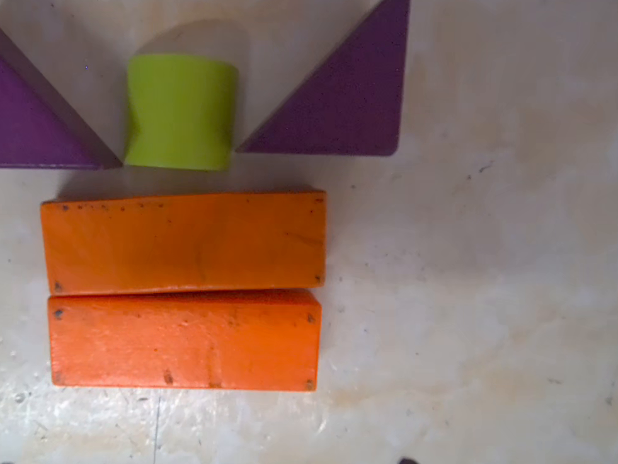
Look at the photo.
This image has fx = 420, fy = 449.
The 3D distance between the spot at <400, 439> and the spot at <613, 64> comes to 0.141 m.
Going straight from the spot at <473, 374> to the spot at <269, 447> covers 0.081 m.
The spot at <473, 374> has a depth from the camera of 0.181 m.
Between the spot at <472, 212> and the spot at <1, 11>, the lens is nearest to the spot at <1, 11>.
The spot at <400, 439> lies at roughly 0.177 m from the camera.
